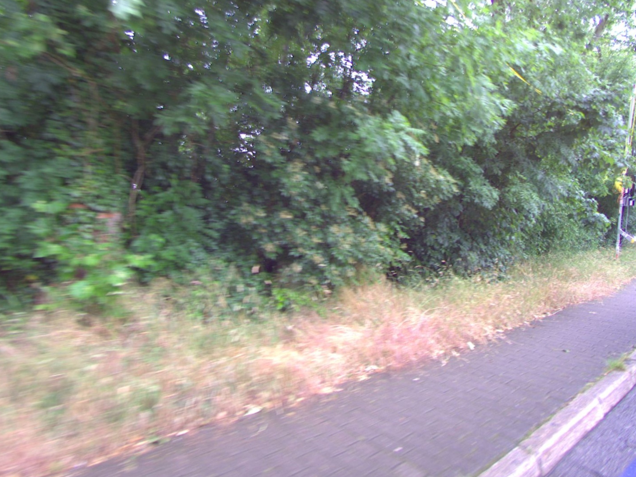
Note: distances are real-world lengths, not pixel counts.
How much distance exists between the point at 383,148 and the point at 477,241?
561 centimetres

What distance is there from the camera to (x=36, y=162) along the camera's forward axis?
396 cm

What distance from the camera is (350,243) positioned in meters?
5.57

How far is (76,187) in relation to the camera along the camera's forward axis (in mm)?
4109

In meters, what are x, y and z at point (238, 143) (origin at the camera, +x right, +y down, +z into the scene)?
(-0.91, -1.04, 5.03)

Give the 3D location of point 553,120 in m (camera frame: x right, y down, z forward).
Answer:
(4.17, -2.02, 8.04)

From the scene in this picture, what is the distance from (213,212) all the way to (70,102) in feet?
6.19

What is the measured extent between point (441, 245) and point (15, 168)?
285 inches

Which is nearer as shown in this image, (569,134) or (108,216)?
(108,216)

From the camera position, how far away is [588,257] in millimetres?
12569

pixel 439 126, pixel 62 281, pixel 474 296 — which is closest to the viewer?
pixel 62 281

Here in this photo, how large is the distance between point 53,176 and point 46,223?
0.41 m

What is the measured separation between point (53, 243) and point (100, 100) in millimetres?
1326

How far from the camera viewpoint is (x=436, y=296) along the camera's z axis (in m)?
6.66

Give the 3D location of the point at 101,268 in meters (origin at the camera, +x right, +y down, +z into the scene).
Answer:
(-1.88, 0.26, 3.80)

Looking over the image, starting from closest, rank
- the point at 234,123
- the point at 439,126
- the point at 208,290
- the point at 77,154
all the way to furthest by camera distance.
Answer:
the point at 77,154, the point at 208,290, the point at 439,126, the point at 234,123

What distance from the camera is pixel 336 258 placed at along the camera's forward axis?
5.74 meters

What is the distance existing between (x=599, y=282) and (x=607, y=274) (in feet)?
2.88

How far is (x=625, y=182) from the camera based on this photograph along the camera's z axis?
43.2 ft

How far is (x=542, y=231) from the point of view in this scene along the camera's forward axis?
13179 mm

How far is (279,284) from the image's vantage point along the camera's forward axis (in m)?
5.69

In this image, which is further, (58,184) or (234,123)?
(234,123)

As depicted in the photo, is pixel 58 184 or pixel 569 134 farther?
pixel 569 134
